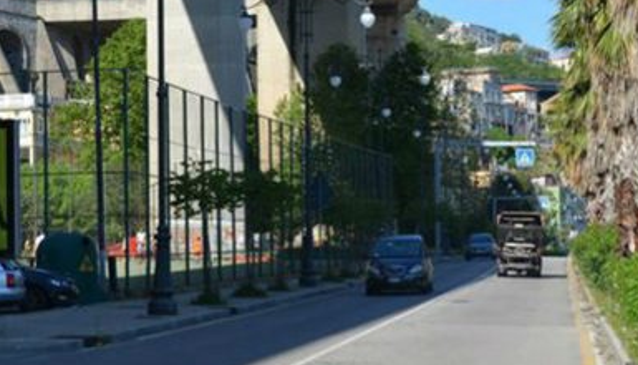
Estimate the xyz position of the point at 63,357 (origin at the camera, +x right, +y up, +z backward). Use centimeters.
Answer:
(-378, -259, -2131)

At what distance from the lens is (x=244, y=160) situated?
48665mm

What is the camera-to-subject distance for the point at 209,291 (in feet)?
116

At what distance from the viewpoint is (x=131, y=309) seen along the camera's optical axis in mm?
32345

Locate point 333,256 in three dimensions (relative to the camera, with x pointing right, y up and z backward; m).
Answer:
(0.63, -3.12, -60.63)

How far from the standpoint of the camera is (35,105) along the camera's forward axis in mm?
43867

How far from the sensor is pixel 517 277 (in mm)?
56099

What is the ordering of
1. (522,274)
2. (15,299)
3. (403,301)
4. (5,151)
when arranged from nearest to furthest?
(5,151), (15,299), (403,301), (522,274)

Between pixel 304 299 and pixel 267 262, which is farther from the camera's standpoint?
pixel 267 262

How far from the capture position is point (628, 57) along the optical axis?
1029 inches

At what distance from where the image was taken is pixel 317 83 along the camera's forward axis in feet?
247

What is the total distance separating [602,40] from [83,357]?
1165cm

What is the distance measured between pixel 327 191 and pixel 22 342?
26465 millimetres

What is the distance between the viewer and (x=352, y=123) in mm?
74704

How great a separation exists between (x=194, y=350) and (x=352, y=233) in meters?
38.2

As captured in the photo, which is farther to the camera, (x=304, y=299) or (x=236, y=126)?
(x=236, y=126)

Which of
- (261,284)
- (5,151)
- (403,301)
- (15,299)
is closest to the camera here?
(5,151)

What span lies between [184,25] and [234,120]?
219 inches

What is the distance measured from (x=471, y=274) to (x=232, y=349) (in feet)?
127

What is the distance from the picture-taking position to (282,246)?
4892 cm

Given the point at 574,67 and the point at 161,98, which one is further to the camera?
the point at 574,67

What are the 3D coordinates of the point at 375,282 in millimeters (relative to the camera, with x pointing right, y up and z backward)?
(1669, -2970, -42415)

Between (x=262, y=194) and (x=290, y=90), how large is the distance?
130 feet
